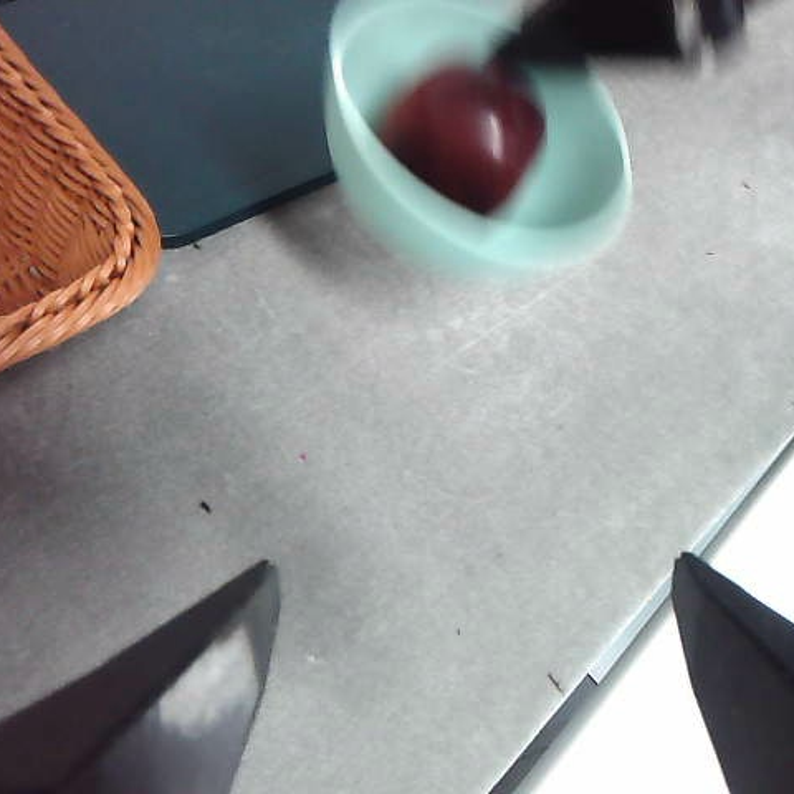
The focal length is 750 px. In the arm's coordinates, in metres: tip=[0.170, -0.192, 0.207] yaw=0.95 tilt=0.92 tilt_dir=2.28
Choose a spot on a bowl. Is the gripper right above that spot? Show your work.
Bowl: at (563, 214)
Where the gripper would land: (331, 724)
Error right in the picture ≈ 0.075 m
Error up in the picture ≈ 0.206 m
Picture right, in the arm's axes = (cos(yaw), sin(yaw)) = (cos(0.95), sin(0.95)) = (0.582, 0.813)
Picture up, in the arm's axes = (-sin(yaw), cos(yaw)) = (-0.813, 0.582)
Move = error right × picture right + error up × picture up = 0.075 × (0.582, 0.813) + 0.206 × (-0.813, 0.582) = (-0.124, 0.181) m
Target = tip + move = (0.170, -0.192) + (-0.124, 0.181) = (0.046, -0.011) m
Length of the move = √((-0.124)² + 0.181²) = 0.219 m
Lined up (within 0.02 m)? 0.219 ≥ 0.02, so no
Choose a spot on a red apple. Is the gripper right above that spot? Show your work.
Red apple: at (463, 128)
Where the gripper would land: (331, 724)
Error right in the picture ≈ 0.021 m
Error up in the picture ≈ 0.214 m
Picture right, in the arm's axes = (cos(yaw), sin(yaw)) = (cos(0.95), sin(0.95)) = (0.582, 0.813)
Picture up, in the arm's axes = (-sin(yaw), cos(yaw)) = (-0.813, 0.582)
Move = error right × picture right + error up × picture up = 0.021 × (0.582, 0.813) + 0.214 × (-0.813, 0.582) = (-0.162, 0.142) m
Target = tip + move = (0.170, -0.192) + (-0.162, 0.142) = (0.008, -0.050) m
Length of the move = √((-0.162)² + 0.142²) = 0.215 m
Lined up (within 0.02 m)? 0.215 ≥ 0.02, so no
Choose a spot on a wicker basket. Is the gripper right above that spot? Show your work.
Wicker basket: at (48, 240)
Where the gripper would land: (331, 724)
Error right in the picture ≈ -0.130 m
Error up in the picture ≈ 0.164 m
Picture right, in the arm's axes = (cos(yaw), sin(yaw)) = (cos(0.95), sin(0.95)) = (0.582, 0.813)
Picture up, in the arm's axes = (-sin(yaw), cos(yaw)) = (-0.813, 0.582)
Move = error right × picture right + error up × picture up = -0.130 × (0.582, 0.813) + 0.164 × (-0.813, 0.582) = (-0.209, -0.010) m
Target = tip + move = (0.170, -0.192) + (-0.209, -0.010) = (-0.039, -0.202) m
Length of the move = √((-0.209)² + (-0.010)²) = 0.209 m
Lined up (within 0.02 m)? 0.209 ≥ 0.02, so no
